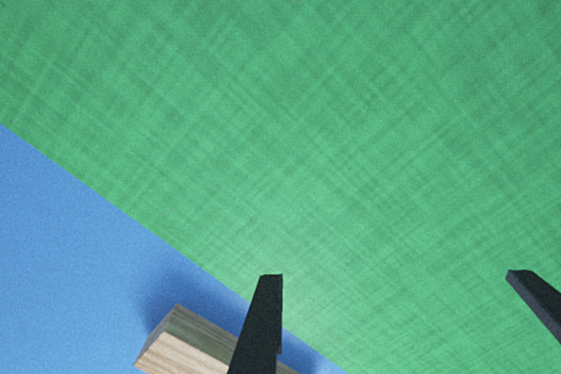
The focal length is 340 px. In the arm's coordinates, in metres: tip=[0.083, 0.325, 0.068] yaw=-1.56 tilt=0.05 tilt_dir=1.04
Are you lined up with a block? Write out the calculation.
Block: pixel (206, 361)
Where the gripper would land: (367, 202)
Gap right in the picture: about -0.088 m
Gap up in the picture: about -0.093 m
Picture right, in the arm's axes = (cos(yaw), sin(yaw)) = (cos(-1.56), sin(-1.56)) = (0.011, -1.000)
Picture up, in the arm's axes = (-sin(yaw), cos(yaw)) = (1.000, 0.011)
Move = gap right * picture right + gap up * picture up = -0.088 * (0.011, -1.000) + (-0.093) * (1.000, 0.011) = (-0.094, 0.087) m
Goal = tip + move = (0.083, 0.325) + (-0.094, 0.087) = (-0.011, 0.412) m
Length of the move = sqrt((-0.094)^2 + 0.087^2) = 0.128 m
Lined up (within 0.02 m)? 0.128 >= 0.02, so no
